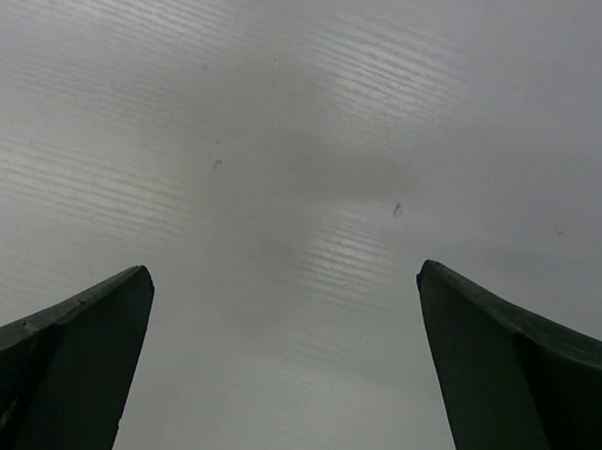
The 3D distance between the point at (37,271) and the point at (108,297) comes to 6.1 in.
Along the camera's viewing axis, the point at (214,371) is 10.2 in out.
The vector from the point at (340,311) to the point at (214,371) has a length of 3.1 in.
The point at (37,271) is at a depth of 9.6 in.
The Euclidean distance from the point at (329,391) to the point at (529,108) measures 7.0 in.
